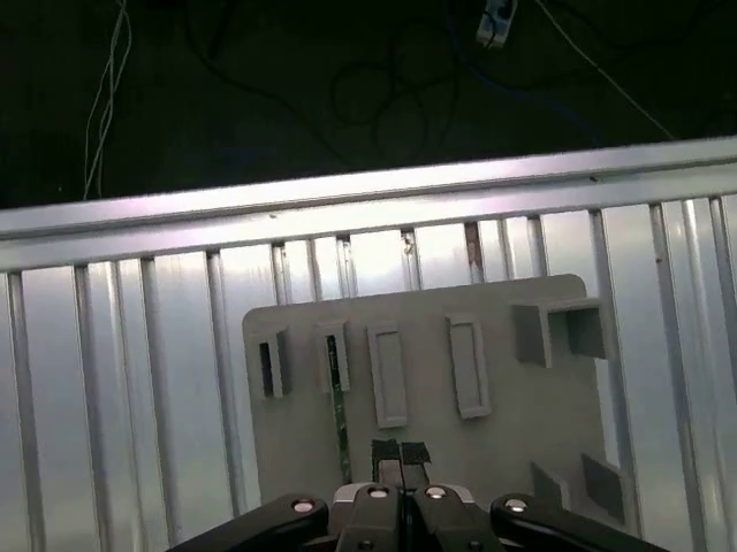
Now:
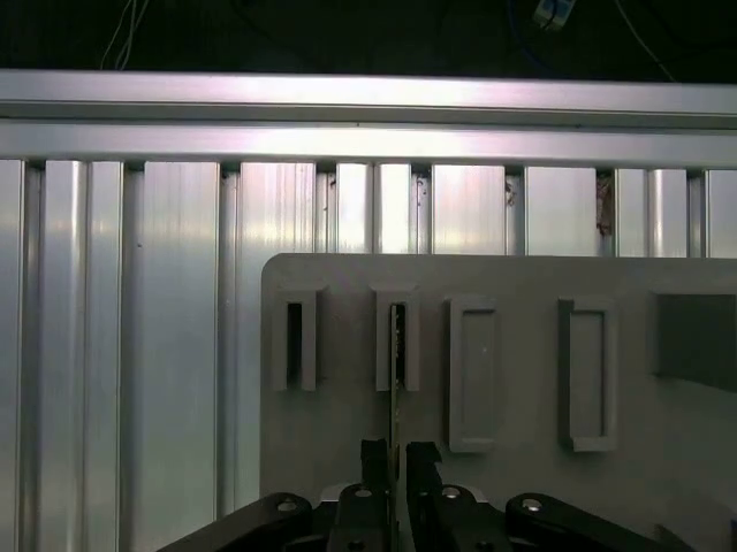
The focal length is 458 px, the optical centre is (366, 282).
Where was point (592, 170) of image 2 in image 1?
[461, 224]
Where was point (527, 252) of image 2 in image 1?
[422, 286]
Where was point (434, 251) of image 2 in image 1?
[357, 293]
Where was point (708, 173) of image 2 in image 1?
[542, 216]
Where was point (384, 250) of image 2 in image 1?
[323, 296]
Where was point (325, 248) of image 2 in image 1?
[285, 299]
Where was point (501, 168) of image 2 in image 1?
[397, 231]
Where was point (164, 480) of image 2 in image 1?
[191, 470]
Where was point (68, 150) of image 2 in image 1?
[101, 254]
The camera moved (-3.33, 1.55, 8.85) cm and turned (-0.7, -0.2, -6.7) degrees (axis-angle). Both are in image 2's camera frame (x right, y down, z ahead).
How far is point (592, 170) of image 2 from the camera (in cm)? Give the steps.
Match in image 1: (461, 224)
Lens distortion: small
Without the rotation = (461, 224) rotated by (0.7, 0.2, 6.7) degrees = (469, 230)
Parallax in x = 469 - 592 = -123 px
Pixels from centre = 469 - 366 = 103 px
Depth = (focal length · move right - pixels from centre · move ahead) / parallax = (458 · (-3.33) - 103 · 8.85) / (-123) = (-1525.14 - 911.55) / (-123) = -2436.69 / (-123) = 19.8 cm
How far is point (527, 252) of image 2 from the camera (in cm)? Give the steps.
Match in image 1: (422, 286)
Lens distortion: small
Without the rotation = (422, 286) rotated by (0.7, 0.2, 6.7) degrees = (423, 287)
Parallax in x = 423 - 527 = -104 px
Pixels from centre = 423 - 366 = 57 px
Depth = (focal length · move right - pixels from centre · move ahead) / parallax = (458 · (-3.33) - 57 · 8.85) / (-104) = (-1525.14 - 504.45) / (-104) = -2029.59 / (-104) = 19.5 cm
